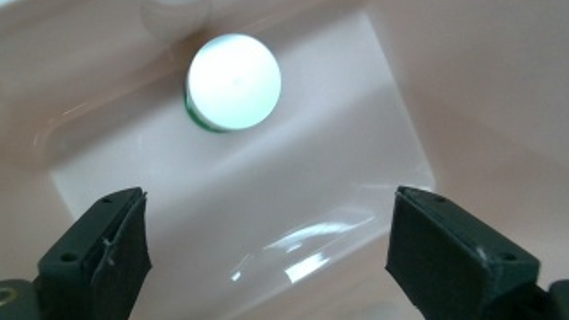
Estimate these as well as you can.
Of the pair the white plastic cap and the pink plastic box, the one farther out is the pink plastic box.
